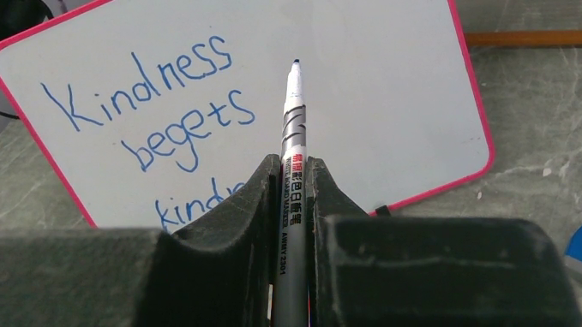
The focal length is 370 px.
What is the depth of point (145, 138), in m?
0.360
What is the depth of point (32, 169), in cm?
62.7
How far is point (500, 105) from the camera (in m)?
0.455
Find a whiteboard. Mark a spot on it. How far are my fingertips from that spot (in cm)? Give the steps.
Where the fingertips would meet: pixel (297, 166), depth ≈ 14.9 cm
Whiteboard: pixel (142, 80), depth ≈ 34.6 cm
Forward = object depth - fingertip depth = 34.6 - 14.9 = 19.7 cm
Right of the fingertips ≈ -15.3 cm
Down from the fingertips ≈ -5.5 cm
Distance = sqrt(forward^2 + right^2 + down^2) = sqrt(19.7^2 + (-15.3)^2 + (-5.5)^2) = 25.5 cm
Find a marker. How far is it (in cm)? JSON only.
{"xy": [291, 264], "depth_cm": 10.1}
